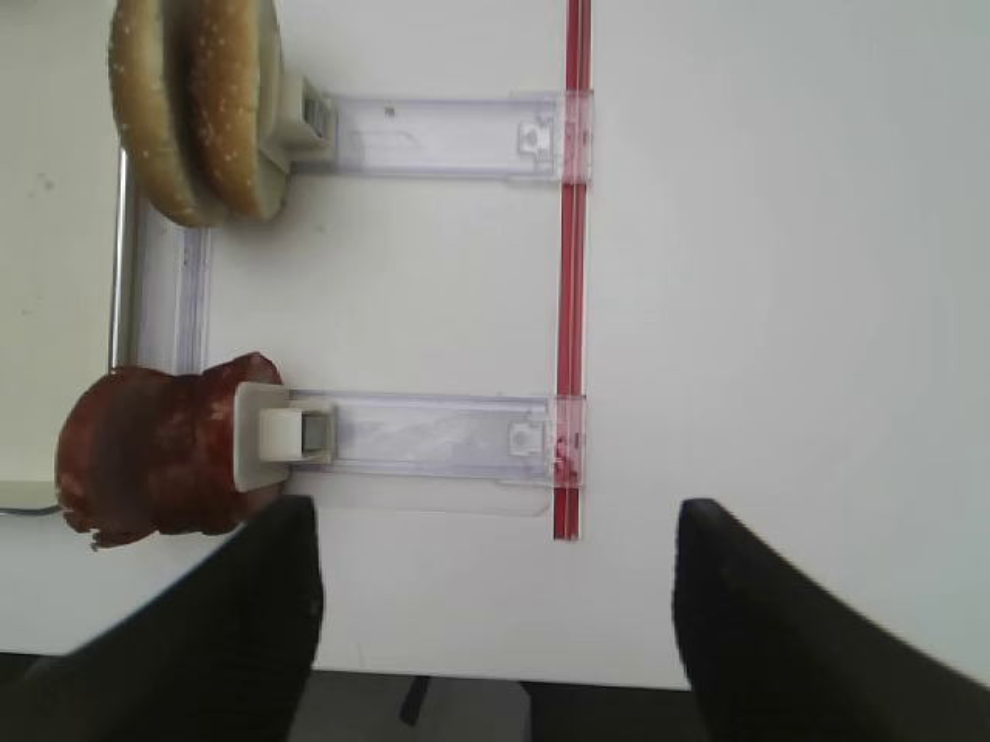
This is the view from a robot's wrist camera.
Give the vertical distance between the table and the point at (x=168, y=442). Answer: 56 millimetres
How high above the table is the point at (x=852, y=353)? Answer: 0 millimetres
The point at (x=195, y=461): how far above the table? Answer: 58 millimetres
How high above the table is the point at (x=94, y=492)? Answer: 64 millimetres
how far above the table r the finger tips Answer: 199 millimetres
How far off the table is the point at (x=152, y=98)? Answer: 88 millimetres
